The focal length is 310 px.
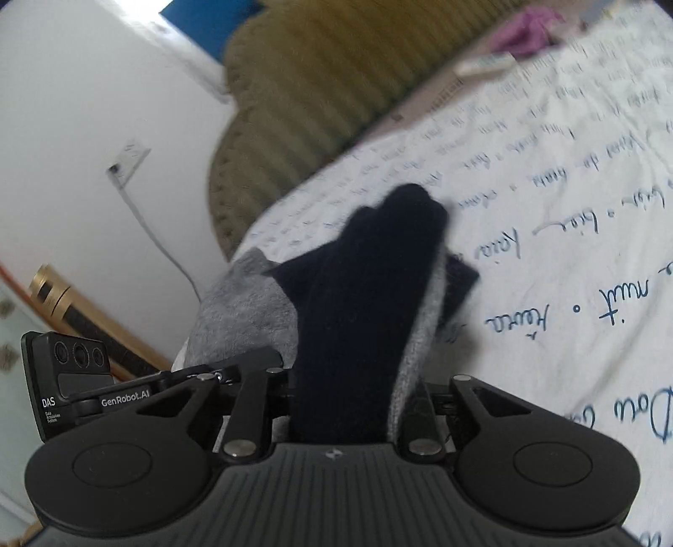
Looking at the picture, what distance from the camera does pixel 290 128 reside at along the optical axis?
0.879m

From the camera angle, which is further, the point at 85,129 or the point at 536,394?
the point at 85,129

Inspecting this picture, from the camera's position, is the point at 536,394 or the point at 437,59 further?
the point at 437,59

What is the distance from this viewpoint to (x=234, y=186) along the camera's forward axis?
908mm

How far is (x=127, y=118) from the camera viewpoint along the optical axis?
769 millimetres

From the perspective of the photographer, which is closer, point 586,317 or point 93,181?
point 586,317

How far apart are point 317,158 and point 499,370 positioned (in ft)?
2.979

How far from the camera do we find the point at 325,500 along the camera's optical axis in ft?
0.141

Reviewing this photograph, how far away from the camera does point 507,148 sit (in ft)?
0.873

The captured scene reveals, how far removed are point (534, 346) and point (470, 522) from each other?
14.4cm

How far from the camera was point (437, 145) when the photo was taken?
381 mm

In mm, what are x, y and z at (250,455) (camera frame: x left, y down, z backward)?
(17, 34, -54)

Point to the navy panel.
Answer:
[362, 295]

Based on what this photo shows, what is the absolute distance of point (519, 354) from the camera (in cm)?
15.1

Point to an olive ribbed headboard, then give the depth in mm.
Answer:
[303, 110], 865 mm

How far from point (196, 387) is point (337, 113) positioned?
39.12 inches

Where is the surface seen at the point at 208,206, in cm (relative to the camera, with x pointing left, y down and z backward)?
(40.1, -24.7, -92.5)

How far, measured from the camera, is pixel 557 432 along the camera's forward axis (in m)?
0.052

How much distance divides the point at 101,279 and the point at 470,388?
3.916 feet
